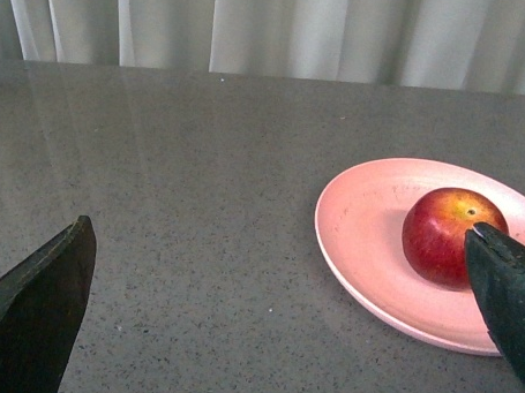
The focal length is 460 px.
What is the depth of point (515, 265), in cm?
8.3
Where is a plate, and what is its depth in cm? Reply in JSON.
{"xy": [366, 201], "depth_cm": 47.2}
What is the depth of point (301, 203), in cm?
47.5
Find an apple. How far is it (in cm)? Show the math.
Position in the image: (437, 221)
Edge pixels: (419, 275), (479, 194)
Apparent span = √((479 - 419)² + (275 - 194)²) = 101 px
Real span ≈ 8.1 cm
Distance from the camera = focal length × real span / apparent span = 460 × 8.1 / 101 = 36.9 cm
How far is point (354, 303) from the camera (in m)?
0.369
